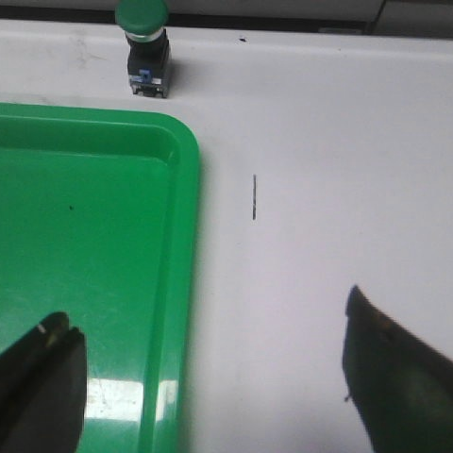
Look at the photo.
Does reaching the green cap @ (136, 16) mean moving the hand left or right?
left
if the hand moves 15 cm straight ahead, does it still fall short of the green cap @ (136, 16)
yes
